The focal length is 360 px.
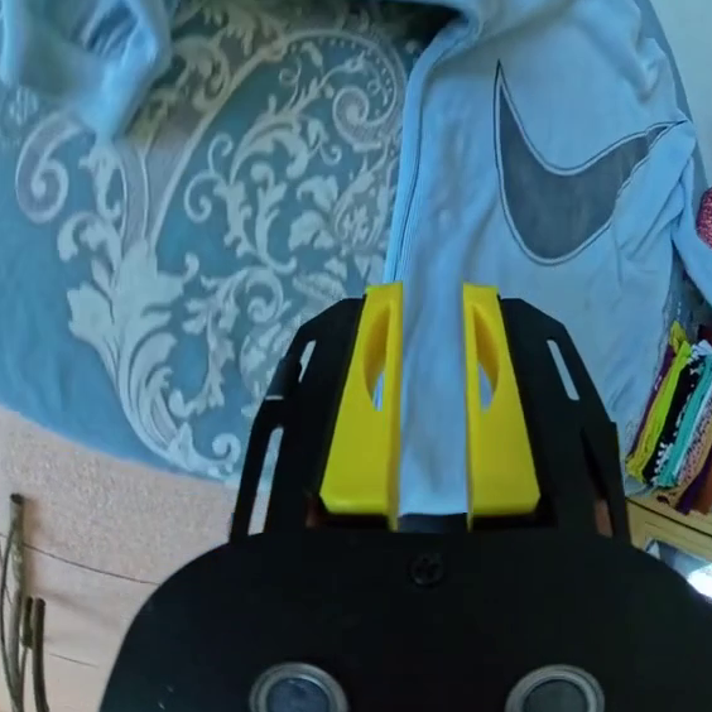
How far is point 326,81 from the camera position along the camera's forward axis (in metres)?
0.223

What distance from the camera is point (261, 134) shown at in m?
0.218

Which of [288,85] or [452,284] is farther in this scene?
[452,284]

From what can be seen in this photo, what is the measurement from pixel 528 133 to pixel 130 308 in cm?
42.4

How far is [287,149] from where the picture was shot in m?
0.230

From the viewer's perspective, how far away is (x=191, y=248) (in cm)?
22.2

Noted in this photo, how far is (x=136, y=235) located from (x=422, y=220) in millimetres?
226

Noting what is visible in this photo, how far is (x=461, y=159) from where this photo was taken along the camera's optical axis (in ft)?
0.960

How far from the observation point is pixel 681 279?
2.270 feet

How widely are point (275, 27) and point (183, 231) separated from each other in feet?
0.547

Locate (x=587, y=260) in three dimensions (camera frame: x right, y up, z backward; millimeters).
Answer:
(339, 134, -435)

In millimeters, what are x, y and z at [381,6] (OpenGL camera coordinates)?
(6, 299, -213)

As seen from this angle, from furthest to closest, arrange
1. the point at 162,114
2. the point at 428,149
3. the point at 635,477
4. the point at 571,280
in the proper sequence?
1. the point at 635,477
2. the point at 571,280
3. the point at 428,149
4. the point at 162,114

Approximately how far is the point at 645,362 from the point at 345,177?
2.604 ft

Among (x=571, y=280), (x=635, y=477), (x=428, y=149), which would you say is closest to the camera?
(x=428, y=149)

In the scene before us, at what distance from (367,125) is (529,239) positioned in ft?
0.777

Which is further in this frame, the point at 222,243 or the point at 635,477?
the point at 635,477

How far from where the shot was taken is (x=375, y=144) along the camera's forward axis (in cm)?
25.7

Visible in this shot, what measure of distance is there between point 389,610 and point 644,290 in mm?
770

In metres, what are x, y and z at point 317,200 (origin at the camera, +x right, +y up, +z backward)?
(-0.032, 0.116, -0.253)

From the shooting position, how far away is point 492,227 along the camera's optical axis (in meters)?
0.334

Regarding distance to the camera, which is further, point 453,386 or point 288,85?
point 453,386

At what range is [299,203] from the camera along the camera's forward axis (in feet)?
0.812
